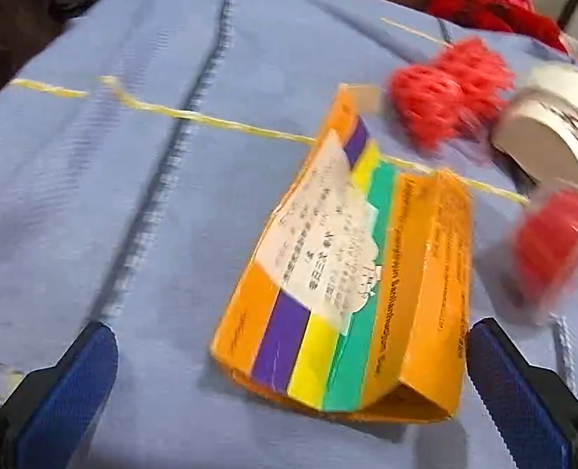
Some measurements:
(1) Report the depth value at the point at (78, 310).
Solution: 4.6 inches
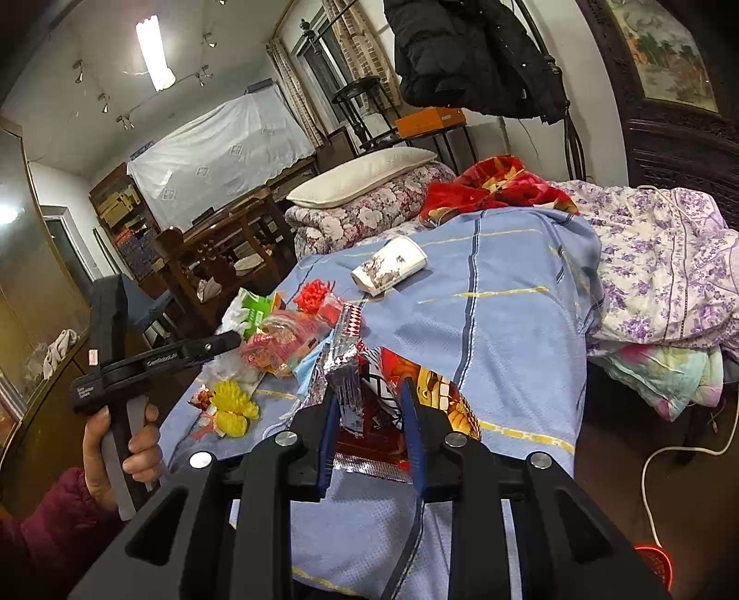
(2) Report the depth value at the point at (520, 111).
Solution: 27.8 inches
